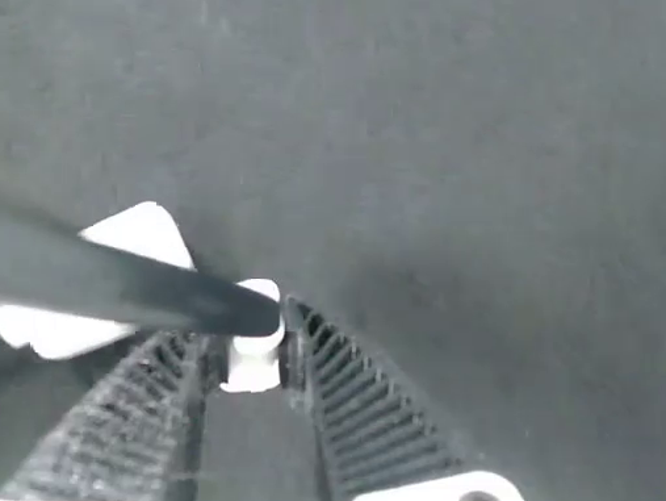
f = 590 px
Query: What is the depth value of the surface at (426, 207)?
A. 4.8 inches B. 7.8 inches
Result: B
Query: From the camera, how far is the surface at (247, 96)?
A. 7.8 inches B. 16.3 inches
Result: A
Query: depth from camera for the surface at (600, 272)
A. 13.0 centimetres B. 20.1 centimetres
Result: B
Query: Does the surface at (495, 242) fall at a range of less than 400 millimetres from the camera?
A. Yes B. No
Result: A
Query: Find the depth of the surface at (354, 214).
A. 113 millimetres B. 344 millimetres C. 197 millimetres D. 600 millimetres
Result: C
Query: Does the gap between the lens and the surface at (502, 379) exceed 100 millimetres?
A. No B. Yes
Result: B
